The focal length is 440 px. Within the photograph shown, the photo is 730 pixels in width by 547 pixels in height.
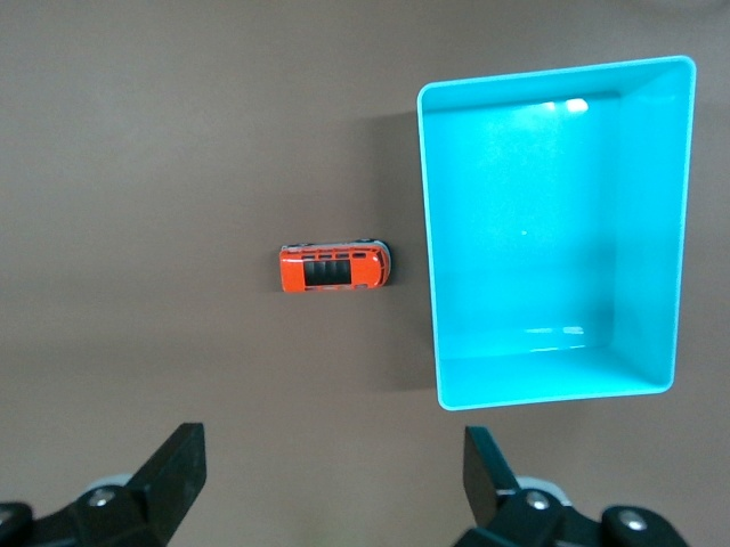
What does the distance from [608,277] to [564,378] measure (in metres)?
0.136

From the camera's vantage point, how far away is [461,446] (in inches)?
22.91

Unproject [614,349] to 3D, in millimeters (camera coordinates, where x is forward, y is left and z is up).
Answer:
(531, -299, -90)

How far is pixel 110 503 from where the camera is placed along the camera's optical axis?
0.104 meters

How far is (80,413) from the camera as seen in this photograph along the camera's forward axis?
58.0 centimetres

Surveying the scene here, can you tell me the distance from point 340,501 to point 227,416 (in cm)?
19.6

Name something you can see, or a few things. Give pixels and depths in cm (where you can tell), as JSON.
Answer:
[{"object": "box", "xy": [432, 228]}, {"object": "bus", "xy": [333, 269], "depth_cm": 47.3}]

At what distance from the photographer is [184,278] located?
21.05 inches

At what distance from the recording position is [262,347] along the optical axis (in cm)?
55.4

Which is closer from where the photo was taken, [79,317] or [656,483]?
[79,317]

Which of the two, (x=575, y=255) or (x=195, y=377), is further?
(x=195, y=377)

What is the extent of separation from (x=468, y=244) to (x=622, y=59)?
25.4 centimetres

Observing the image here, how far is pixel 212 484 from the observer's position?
0.603 meters

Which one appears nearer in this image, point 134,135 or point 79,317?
point 134,135

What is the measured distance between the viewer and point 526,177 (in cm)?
49.9

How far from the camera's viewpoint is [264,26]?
0.467m

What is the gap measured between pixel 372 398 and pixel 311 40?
1.400 ft

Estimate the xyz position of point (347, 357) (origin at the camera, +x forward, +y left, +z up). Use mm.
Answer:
(555, 26, -103)
